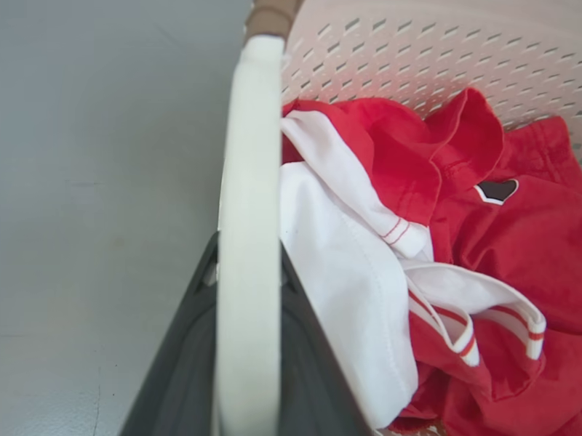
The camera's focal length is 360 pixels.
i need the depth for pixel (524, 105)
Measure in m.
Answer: about 0.243m
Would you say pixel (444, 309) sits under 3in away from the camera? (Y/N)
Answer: N
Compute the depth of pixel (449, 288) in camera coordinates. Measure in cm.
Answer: about 17.6cm
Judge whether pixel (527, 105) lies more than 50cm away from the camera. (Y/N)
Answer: N
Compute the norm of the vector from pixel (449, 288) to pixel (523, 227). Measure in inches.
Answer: about 3.4in
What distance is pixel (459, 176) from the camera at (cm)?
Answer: about 22.3cm
